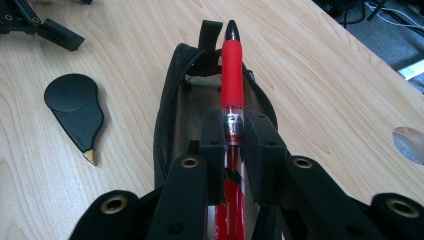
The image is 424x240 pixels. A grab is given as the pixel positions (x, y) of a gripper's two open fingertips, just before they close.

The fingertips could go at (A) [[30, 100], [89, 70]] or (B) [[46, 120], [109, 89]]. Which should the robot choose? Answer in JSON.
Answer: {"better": "B", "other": "slips"}

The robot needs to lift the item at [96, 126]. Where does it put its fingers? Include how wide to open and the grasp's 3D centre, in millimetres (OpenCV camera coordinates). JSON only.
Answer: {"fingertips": [[53, 135], [114, 101]], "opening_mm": 64, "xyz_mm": [-127, -2, 218]}

